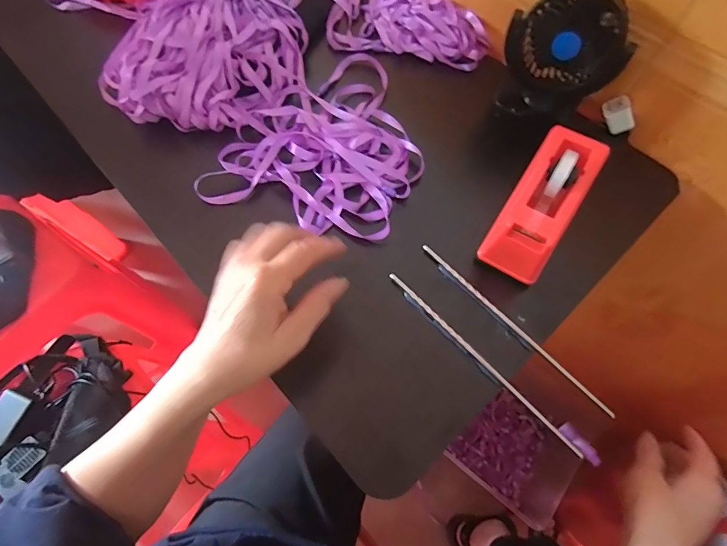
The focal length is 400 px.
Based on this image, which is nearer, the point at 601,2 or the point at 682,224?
the point at 601,2

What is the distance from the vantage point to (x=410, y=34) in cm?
56.2

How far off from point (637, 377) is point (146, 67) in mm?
964

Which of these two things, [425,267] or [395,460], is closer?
[395,460]

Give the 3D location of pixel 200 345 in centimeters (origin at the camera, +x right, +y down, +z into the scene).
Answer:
(-11.9, 5.3, 28.6)

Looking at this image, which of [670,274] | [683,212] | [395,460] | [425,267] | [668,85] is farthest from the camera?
[670,274]

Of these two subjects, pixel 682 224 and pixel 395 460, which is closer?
pixel 395 460

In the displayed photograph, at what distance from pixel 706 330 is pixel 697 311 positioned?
47 mm

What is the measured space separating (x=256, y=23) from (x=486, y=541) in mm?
987

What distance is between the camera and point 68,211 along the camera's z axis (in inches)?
41.38

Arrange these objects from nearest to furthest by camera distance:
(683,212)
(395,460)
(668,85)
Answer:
1. (395,460)
2. (668,85)
3. (683,212)

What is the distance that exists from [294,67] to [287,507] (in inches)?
21.56

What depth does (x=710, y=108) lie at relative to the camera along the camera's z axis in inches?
17.73

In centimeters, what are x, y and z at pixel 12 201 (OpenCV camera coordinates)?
(-72.3, -14.7, 80.3)

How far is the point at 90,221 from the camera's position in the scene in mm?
1131

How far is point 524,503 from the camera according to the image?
94.3 cm

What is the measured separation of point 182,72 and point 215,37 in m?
0.067

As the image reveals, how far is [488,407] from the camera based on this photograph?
1050 millimetres

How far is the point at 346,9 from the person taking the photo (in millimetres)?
606

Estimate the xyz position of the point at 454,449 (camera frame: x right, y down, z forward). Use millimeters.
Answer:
(228, 446, 1012)

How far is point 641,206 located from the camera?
1.762 ft

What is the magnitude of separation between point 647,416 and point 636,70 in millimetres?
703

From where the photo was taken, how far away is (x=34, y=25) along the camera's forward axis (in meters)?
0.622
